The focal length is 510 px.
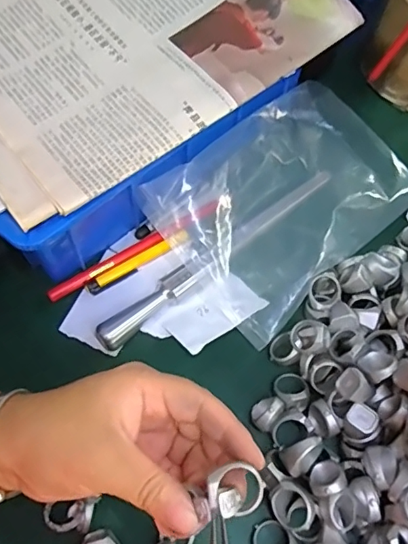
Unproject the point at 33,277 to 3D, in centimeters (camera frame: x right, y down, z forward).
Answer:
(-13.2, 0.4, 39.3)

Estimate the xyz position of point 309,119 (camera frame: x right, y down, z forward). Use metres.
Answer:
(0.086, -0.123, 0.414)

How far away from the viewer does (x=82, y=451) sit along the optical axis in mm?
228

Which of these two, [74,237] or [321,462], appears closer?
[321,462]

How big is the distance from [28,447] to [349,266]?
0.261m

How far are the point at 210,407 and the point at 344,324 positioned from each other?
0.475 feet

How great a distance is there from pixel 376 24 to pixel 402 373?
336mm

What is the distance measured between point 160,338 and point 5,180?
0.153m

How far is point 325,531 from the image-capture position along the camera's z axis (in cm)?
30.2

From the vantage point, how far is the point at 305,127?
1.372 ft

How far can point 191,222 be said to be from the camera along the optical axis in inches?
14.79

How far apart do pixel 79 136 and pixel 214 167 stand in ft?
0.358

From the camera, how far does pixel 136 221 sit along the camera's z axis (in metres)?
0.413

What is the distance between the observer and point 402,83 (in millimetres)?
465

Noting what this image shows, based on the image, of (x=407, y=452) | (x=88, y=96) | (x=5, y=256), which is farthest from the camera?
(x=5, y=256)

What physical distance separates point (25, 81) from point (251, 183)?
0.597ft

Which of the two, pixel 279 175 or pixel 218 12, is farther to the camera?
pixel 279 175

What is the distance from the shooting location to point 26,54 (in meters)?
0.362

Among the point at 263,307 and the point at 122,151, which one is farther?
the point at 263,307

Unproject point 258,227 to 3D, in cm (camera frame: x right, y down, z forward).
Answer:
(4.4, -3.6, 40.6)

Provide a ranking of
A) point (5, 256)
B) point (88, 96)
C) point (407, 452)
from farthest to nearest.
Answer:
1. point (5, 256)
2. point (88, 96)
3. point (407, 452)

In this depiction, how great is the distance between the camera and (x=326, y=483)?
0.307 metres

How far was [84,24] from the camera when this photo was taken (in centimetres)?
37.1
